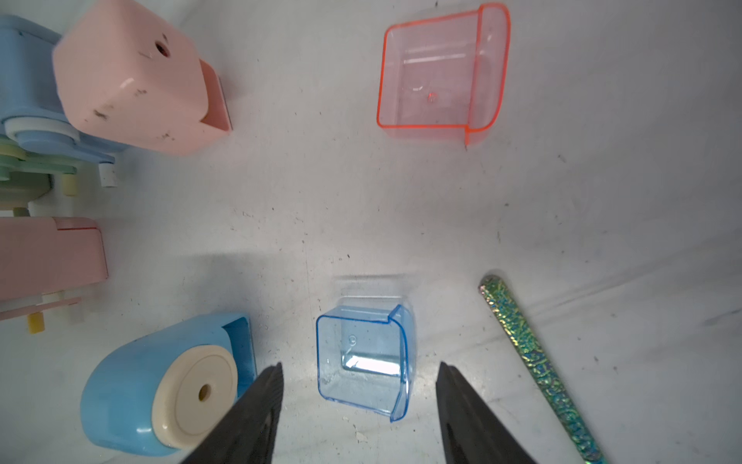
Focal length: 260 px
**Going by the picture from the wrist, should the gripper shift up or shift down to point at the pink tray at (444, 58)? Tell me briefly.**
Up, in the camera frame.

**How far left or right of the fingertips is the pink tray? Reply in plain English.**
51 millimeters to the right to line up with the pink tray.

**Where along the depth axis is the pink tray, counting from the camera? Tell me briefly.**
Maybe 162 millimeters.

